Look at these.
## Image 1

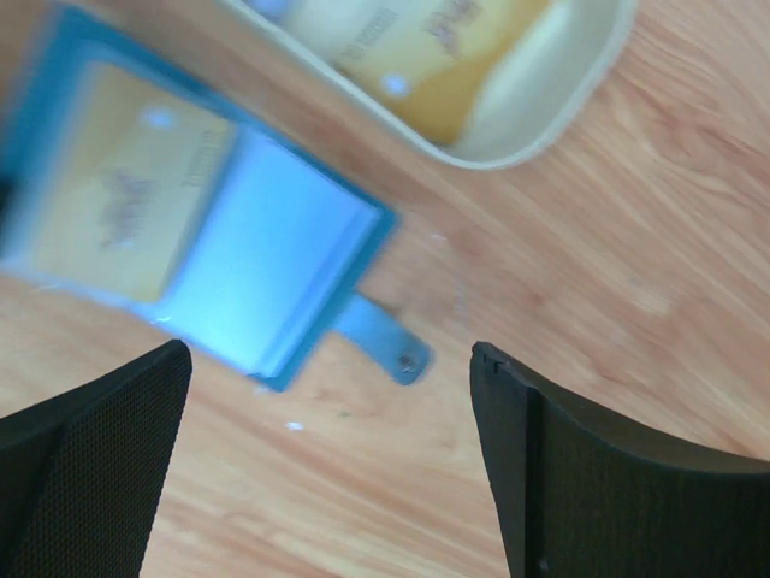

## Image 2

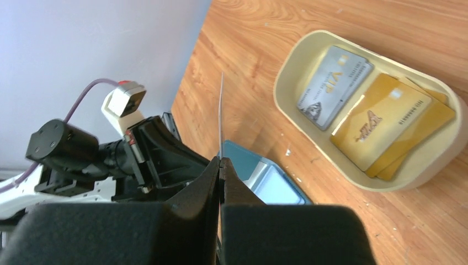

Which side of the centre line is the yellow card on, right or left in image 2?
right
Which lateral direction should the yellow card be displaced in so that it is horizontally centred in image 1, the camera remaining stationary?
right
